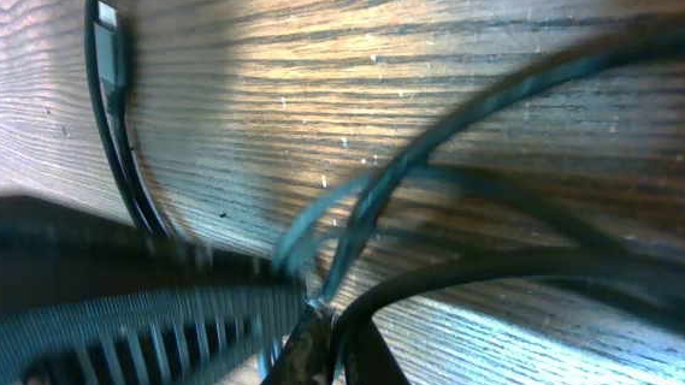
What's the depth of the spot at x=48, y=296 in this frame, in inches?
~2.8 inches.
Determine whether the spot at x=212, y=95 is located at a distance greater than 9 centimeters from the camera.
Yes.
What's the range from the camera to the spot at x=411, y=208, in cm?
~9.0 centimeters.
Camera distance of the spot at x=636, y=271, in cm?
~6.6 centimeters.
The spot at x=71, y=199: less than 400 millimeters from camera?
Yes.
